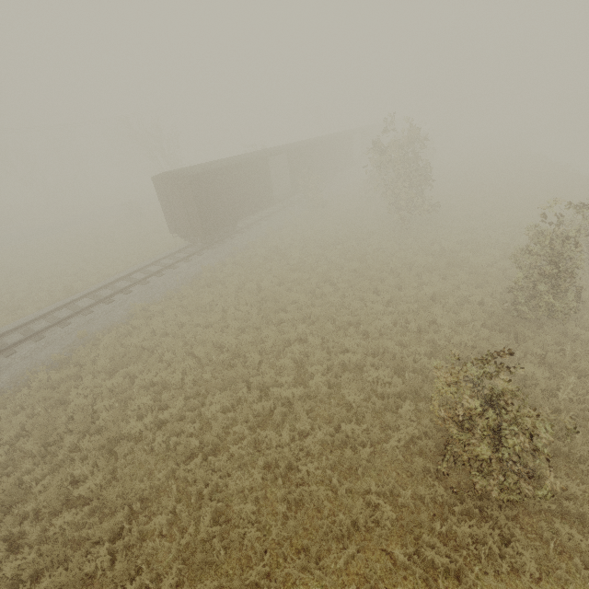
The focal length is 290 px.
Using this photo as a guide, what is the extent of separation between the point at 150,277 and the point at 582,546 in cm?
1837

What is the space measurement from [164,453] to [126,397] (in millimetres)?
2965

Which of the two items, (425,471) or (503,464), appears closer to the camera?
(503,464)

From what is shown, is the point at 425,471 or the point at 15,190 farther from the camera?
the point at 15,190

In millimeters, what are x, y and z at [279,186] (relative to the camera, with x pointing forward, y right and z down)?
(29922, -1543, -10987)

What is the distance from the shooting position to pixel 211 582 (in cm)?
562

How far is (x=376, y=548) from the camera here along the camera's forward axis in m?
5.75

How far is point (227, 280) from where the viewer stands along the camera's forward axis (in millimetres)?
16766

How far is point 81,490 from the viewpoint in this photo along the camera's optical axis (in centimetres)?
685

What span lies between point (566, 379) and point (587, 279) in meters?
7.58

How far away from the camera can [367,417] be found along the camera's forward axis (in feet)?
25.7

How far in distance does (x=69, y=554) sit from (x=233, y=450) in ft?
11.6

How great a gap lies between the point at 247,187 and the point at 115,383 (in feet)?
51.5

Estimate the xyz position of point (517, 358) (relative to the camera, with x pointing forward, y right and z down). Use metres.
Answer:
(9.30, 7.05, 2.02)

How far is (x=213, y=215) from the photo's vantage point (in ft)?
62.0

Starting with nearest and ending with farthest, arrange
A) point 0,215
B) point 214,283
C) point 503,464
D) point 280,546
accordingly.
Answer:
point 503,464 → point 280,546 → point 214,283 → point 0,215

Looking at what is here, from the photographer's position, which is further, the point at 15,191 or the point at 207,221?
the point at 15,191

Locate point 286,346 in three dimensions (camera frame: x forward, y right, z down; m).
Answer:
(11.31, -0.30, 2.00)

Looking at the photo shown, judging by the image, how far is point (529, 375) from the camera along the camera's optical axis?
831 centimetres

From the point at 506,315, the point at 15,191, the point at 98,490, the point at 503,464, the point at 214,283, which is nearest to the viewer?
the point at 503,464

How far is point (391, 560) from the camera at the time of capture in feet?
18.3
